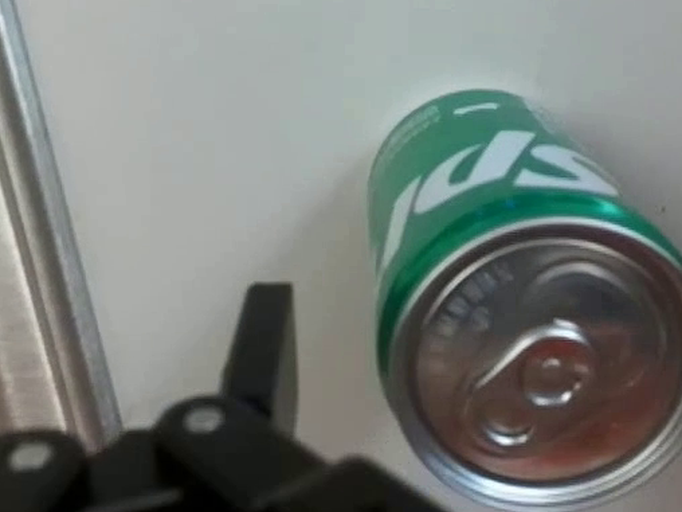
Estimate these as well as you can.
Q: Give your best guess for how wide the can located at (547, 346) is.
A. 7.7 centimeters
B. 5.5 centimeters
A: B.
Q: how far away is the can located at (547, 346) from the camera in this shot
A. 17.5 centimeters
B. 44.1 centimeters
C. 11.0 centimeters
D. 27.8 centimeters
A: A.
